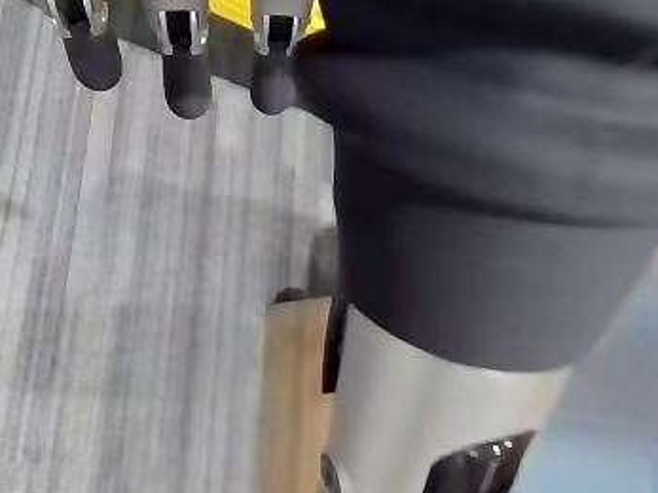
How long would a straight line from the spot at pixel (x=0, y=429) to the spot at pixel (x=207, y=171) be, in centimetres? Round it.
Looks like 32 cm.
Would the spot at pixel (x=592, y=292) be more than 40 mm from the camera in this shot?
Yes
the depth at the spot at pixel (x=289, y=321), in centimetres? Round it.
I'd estimate 69 cm.
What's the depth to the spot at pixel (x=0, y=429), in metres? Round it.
Maybe 0.51 m.
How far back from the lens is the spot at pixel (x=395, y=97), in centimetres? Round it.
Somewhere near 6 cm.
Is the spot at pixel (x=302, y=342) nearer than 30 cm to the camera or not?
No
